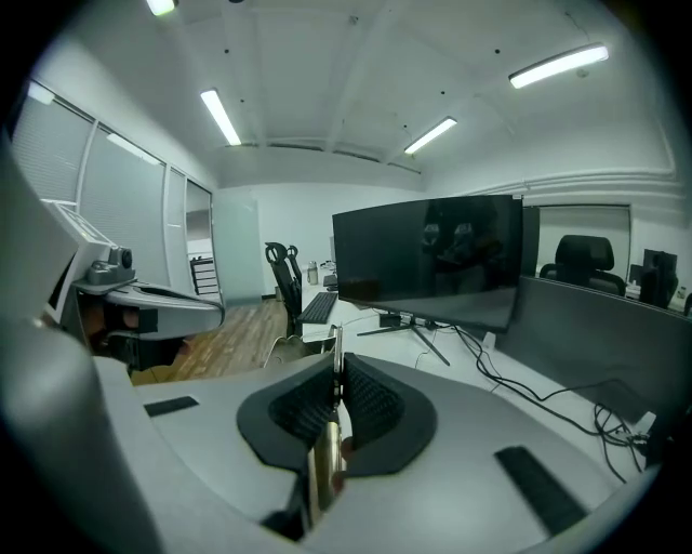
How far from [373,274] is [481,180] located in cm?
357.6

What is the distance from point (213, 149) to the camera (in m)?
2.46

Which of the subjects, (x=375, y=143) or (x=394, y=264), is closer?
(x=394, y=264)

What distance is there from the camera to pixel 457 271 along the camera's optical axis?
0.40 metres

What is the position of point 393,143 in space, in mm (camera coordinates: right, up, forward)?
(1063, 2952, 3018)

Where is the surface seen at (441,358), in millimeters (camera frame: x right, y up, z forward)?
(290, -255, 420)

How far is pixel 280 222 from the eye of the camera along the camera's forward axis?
3.24 meters

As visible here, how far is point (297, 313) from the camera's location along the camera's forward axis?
1.09m

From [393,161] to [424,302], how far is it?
4.56 metres

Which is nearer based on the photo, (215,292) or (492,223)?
(492,223)

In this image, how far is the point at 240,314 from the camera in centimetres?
266.9

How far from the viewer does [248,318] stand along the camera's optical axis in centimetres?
251.3

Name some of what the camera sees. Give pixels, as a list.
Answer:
- utensil [324,461]

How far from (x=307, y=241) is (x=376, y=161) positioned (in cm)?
272.6

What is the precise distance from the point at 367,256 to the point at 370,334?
0.30 metres

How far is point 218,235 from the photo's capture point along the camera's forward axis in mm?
2818

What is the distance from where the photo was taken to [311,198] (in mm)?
3356

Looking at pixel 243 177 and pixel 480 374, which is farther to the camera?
pixel 243 177
